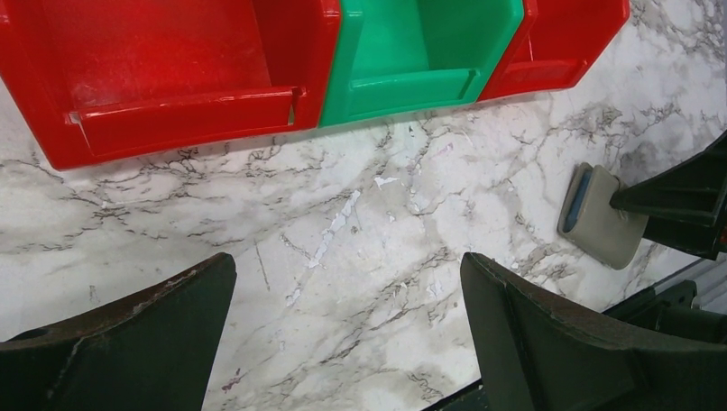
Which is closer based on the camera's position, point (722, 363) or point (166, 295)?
point (722, 363)

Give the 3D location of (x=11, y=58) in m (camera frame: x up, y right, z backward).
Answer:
(0.046, -0.109, -0.122)

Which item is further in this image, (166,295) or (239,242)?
(239,242)

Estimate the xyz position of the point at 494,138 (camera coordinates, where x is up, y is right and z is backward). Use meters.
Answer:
(0.056, 0.110, -0.327)

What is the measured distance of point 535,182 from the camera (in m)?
0.35

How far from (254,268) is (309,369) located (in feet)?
0.25

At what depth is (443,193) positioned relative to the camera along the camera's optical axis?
0.30m

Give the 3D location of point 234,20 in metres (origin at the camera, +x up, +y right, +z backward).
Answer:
(0.104, -0.072, -0.220)

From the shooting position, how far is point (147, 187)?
20.2cm

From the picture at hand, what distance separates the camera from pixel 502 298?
10.6 cm

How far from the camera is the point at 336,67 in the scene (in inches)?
7.44

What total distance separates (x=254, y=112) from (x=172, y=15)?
7.4cm

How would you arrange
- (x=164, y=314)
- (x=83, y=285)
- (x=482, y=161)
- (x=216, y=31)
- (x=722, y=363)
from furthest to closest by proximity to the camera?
(x=482, y=161) > (x=216, y=31) > (x=83, y=285) > (x=164, y=314) > (x=722, y=363)

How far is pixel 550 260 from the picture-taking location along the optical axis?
14.41 inches

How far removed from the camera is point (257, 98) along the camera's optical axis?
0.604 ft

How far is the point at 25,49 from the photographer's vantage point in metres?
0.12

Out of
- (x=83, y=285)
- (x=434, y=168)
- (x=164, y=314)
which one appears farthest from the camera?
(x=434, y=168)

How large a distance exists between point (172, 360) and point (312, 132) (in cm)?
17.1

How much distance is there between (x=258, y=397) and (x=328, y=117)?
170mm

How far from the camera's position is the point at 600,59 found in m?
0.41

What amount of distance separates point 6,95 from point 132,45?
0.187 ft

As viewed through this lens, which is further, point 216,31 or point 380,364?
point 380,364

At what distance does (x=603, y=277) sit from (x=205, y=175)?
408 mm
